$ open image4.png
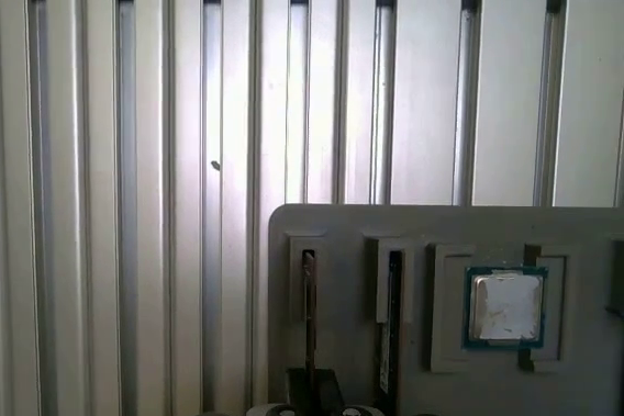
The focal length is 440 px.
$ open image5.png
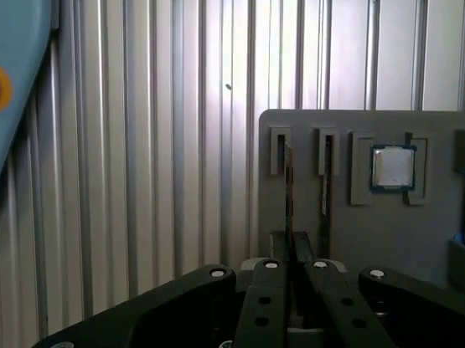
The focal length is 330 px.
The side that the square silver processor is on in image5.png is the right.
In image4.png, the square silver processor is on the right.
